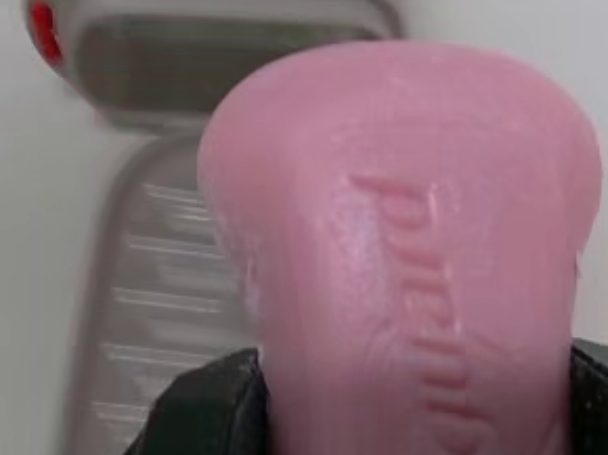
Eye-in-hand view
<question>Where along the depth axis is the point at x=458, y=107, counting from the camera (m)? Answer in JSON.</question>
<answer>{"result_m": 0.094}</answer>
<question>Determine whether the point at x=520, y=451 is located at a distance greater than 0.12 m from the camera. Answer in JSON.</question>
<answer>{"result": false}</answer>
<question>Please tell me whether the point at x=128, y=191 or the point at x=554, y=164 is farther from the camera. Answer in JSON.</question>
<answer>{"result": "point at x=128, y=191"}</answer>
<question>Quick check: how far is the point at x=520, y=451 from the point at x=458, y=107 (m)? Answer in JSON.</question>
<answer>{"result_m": 0.039}</answer>
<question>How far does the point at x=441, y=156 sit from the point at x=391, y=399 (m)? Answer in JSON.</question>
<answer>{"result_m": 0.028}</answer>
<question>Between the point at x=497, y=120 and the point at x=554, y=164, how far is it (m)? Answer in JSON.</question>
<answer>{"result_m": 0.009}</answer>
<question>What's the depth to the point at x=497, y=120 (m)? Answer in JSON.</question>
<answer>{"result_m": 0.095}</answer>
